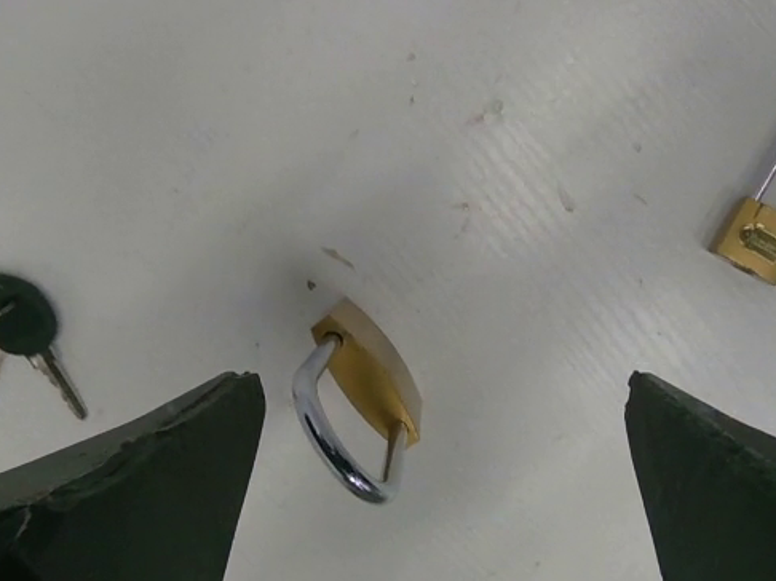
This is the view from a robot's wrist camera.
With a dark bar growing down from the image's top, would the black-headed key at <21, 328> stay uncovered longer than the padlock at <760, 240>?
yes
If this photo were printed on clear film and viewed from the front, would the padlock be on the left or right of the black-headed key at <21, 328>?
right
If this photo were rotated 90 degrees clockwise, would the black-headed key at <21, 328> end up above or below the padlock?
above
If this image loads line by line from the bottom up, which of the padlock or the black-headed key at <21, 328> appears on screen first?
the black-headed key
